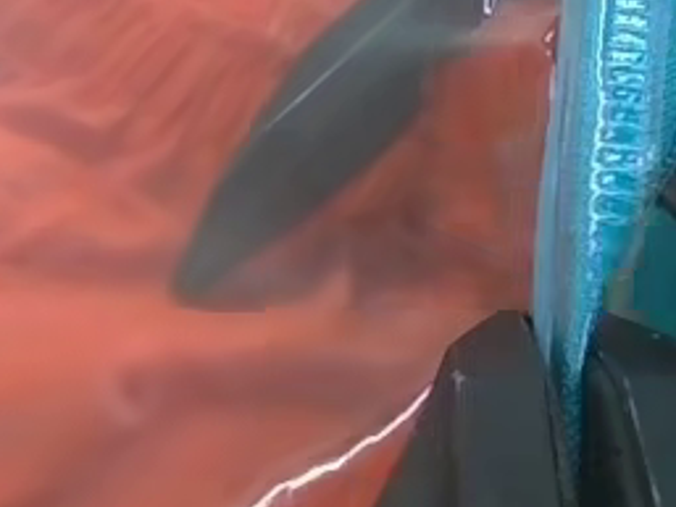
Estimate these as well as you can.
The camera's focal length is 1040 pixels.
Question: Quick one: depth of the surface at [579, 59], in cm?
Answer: 9.3 cm

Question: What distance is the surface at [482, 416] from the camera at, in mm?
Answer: 71 mm

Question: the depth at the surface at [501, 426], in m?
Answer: 0.070 m

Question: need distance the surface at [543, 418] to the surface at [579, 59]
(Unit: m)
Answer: 0.038 m

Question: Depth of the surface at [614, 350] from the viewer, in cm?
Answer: 7.9 cm

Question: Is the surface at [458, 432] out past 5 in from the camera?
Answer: nope

